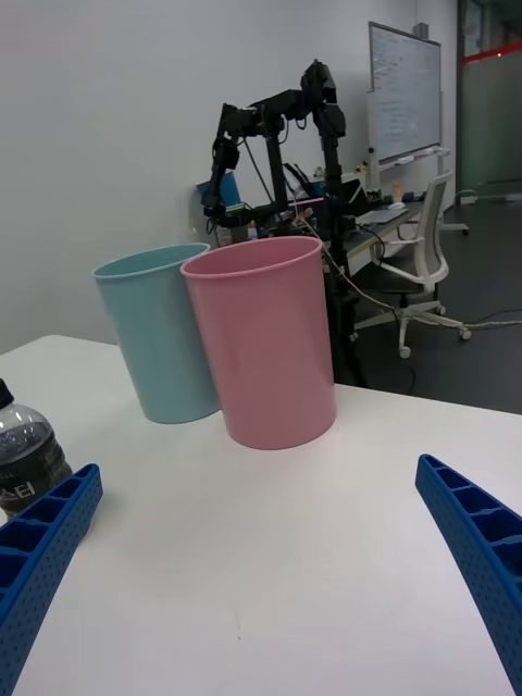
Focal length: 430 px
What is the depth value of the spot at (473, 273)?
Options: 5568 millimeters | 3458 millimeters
3458 millimeters
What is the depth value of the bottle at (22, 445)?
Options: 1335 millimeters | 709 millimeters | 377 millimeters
377 millimeters
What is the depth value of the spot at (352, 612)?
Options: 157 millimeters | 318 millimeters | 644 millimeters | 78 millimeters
318 millimeters
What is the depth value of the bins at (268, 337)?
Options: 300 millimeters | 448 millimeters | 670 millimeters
448 millimeters
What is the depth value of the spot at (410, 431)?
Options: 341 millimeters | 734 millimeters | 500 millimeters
500 millimeters
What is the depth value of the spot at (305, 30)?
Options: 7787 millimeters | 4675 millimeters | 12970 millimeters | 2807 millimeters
2807 millimeters
